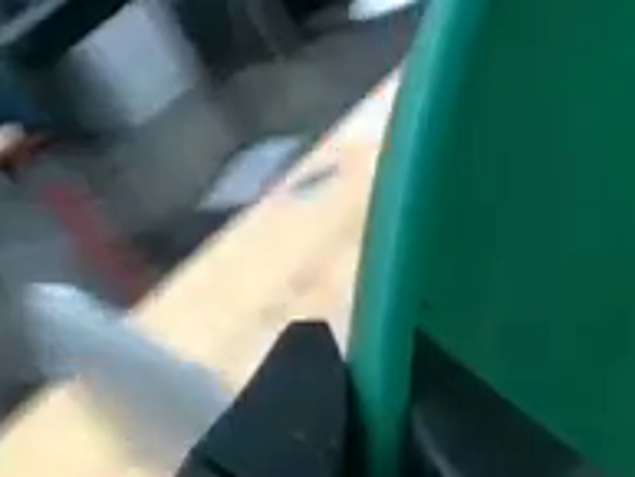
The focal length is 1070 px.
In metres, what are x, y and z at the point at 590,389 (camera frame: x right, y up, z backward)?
(0.033, -0.018, -0.133)

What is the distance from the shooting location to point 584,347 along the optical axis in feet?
0.43

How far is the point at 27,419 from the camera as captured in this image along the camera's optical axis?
1223 mm

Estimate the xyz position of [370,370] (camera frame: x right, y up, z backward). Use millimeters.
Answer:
(4, -11, -89)

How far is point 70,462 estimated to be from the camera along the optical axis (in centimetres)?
107.2

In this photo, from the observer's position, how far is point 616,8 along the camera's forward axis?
133mm

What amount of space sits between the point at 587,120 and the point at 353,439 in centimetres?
6.4

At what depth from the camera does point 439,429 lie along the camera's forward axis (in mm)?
81

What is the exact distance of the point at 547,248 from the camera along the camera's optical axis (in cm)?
12.9

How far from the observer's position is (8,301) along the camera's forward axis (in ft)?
11.81

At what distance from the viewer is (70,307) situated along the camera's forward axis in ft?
1.48

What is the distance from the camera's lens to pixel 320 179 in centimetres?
132.2

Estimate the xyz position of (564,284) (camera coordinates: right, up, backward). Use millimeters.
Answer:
(29, -5, -131)
